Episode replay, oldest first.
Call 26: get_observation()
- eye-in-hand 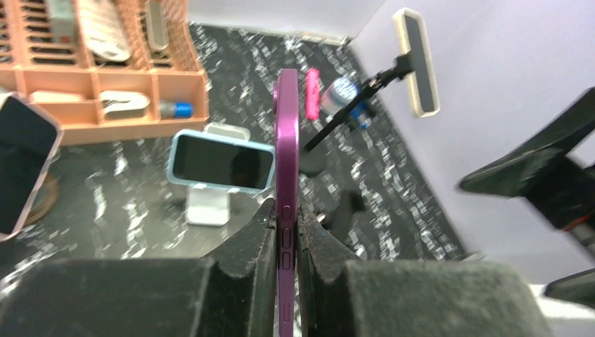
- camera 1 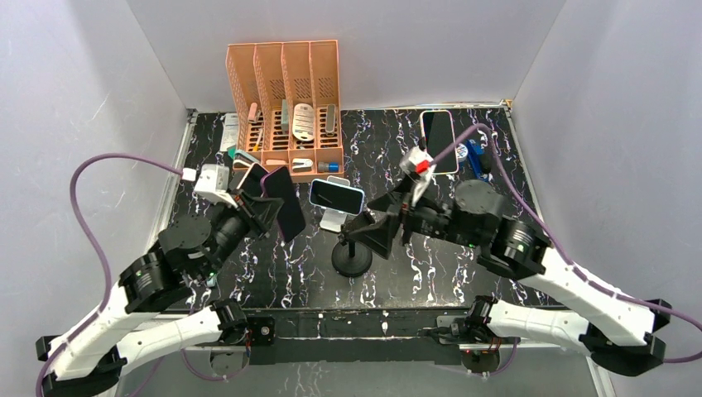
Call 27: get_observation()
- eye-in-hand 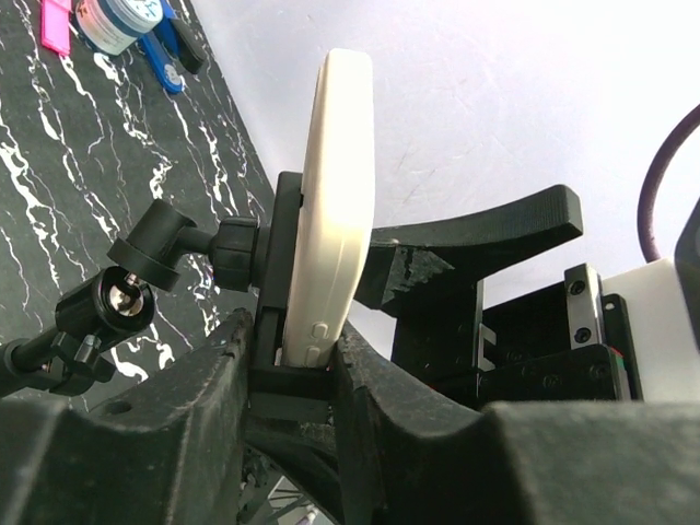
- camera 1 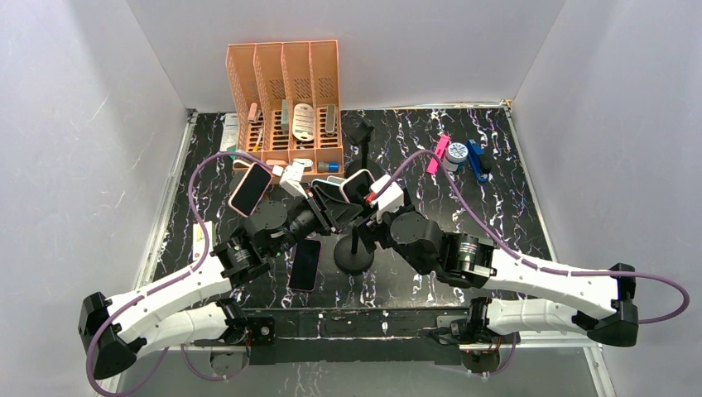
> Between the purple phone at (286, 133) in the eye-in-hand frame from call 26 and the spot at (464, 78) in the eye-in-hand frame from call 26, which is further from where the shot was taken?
The spot at (464, 78) in the eye-in-hand frame from call 26 is further.
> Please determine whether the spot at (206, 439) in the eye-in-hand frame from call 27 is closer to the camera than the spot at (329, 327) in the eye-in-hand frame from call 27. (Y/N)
Y.
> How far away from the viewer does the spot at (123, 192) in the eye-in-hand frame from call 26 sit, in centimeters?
Its depth is about 44.8 cm.
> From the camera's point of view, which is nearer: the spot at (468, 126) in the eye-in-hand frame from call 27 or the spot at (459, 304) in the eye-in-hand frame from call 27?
The spot at (459, 304) in the eye-in-hand frame from call 27 is in front.
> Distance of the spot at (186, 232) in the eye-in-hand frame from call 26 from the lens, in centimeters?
The camera is 46.3 cm from the spot at (186, 232) in the eye-in-hand frame from call 26.
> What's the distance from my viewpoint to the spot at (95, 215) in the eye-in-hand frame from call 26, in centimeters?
Estimated at 41.7 cm.
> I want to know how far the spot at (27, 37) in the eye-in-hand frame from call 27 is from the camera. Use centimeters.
41.6 cm or so.
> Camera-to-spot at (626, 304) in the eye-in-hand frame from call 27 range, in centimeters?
17.3 cm or so.
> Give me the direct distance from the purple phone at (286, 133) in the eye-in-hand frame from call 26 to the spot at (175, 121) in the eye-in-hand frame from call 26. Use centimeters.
That's roughly 45.5 cm.
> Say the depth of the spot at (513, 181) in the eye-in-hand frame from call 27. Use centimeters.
Estimated at 65.2 cm.
